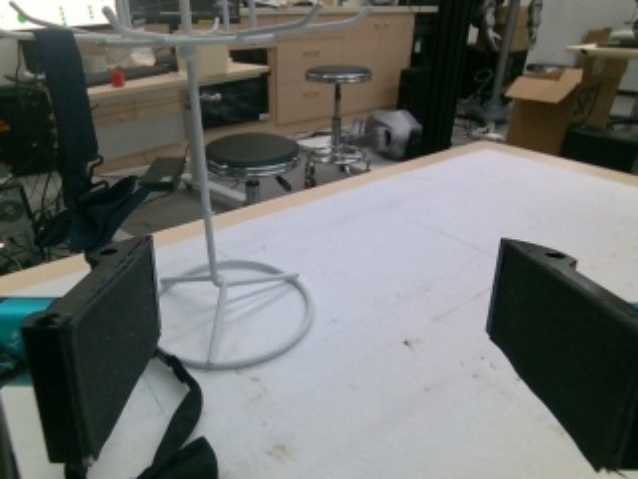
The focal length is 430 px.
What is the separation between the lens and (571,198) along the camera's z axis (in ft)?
1.901

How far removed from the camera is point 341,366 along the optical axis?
30.1 centimetres

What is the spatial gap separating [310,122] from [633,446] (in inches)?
126.91

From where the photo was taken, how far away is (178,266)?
1.328 feet

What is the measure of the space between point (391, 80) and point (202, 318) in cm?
352.0

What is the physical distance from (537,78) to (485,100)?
1.600m

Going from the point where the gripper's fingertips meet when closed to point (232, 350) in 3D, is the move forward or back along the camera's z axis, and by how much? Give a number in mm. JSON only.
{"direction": "forward", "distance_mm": 196}

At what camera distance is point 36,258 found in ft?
4.885

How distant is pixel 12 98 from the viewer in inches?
85.44

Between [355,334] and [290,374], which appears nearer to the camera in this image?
[290,374]

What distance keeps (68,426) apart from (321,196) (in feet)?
1.679

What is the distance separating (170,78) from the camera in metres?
1.454

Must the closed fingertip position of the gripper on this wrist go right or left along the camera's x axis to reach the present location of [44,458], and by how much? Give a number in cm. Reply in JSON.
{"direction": "left", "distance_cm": 15.2}

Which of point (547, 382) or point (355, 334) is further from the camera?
point (355, 334)

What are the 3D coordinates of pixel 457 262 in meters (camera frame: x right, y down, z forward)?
(0.132, 0.022, 0.429)

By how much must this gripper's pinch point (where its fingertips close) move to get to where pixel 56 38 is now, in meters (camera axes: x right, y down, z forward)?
(-0.127, -0.105, 0.085)

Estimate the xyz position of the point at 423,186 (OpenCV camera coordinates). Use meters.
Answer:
(0.140, -0.072, 0.601)

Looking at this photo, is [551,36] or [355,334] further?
[551,36]

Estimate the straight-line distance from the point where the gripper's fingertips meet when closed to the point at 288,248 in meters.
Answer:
0.331

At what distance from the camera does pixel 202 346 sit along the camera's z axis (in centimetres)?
31.1

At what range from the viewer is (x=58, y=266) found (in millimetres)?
431

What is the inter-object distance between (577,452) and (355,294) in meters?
0.181

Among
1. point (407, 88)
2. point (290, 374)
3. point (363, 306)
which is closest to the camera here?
point (290, 374)

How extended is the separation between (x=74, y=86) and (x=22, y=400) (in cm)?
19.9

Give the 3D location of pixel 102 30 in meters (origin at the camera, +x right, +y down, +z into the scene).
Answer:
(-0.783, -0.755, 1.495)

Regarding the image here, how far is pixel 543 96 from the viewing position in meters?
2.154

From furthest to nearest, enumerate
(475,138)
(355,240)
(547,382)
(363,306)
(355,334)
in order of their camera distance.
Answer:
(475,138) → (355,240) → (363,306) → (355,334) → (547,382)
